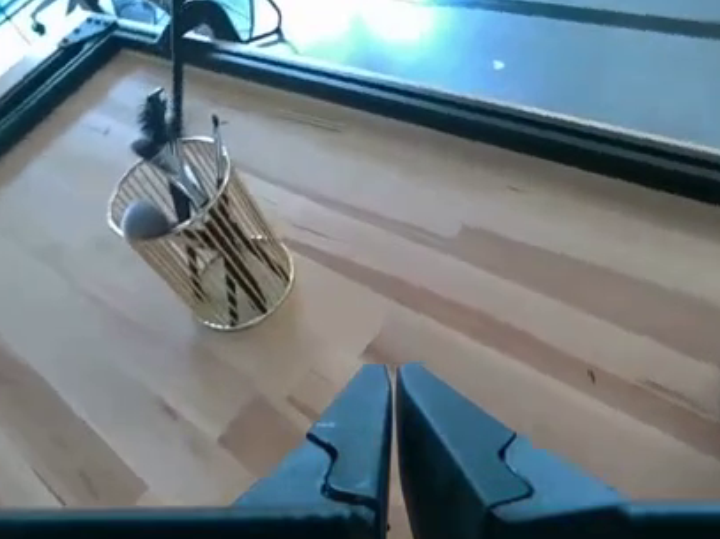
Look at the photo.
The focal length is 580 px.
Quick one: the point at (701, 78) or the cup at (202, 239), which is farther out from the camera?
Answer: point at (701, 78)
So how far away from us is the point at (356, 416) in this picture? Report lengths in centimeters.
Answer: 8.0
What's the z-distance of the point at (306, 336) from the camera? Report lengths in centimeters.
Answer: 36.9
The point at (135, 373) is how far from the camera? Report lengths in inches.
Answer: 15.4
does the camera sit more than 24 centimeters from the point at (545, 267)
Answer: yes
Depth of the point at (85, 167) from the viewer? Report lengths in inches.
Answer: 22.1
